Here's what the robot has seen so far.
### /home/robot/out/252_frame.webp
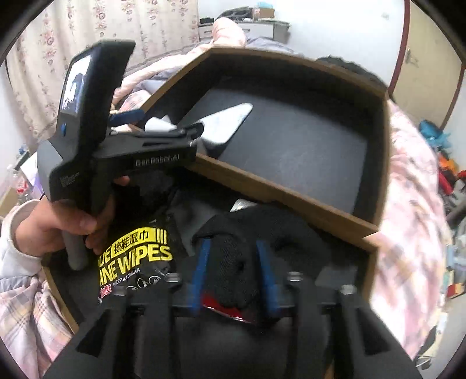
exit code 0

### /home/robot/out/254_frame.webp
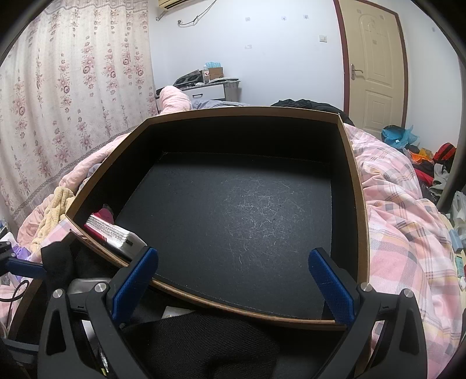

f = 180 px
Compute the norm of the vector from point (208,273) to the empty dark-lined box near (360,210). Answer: Around 0.155 meters.
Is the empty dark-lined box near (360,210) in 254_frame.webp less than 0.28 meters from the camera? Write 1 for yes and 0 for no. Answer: 1
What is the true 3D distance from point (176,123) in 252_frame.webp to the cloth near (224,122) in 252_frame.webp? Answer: They're about 0.089 meters apart.
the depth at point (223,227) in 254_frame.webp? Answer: Maybe 0.206 meters.
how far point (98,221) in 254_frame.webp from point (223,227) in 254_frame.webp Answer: Somewhere around 0.162 meters.
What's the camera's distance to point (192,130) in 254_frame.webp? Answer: It's about 0.280 meters away.
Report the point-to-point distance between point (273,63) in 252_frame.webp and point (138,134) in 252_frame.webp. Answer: I get 0.223 meters.
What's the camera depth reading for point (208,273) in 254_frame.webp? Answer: It's roughly 0.172 meters from the lens.
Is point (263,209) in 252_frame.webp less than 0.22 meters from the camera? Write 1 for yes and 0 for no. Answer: 1
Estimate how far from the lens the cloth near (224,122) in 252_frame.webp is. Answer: Looks like 0.235 meters.
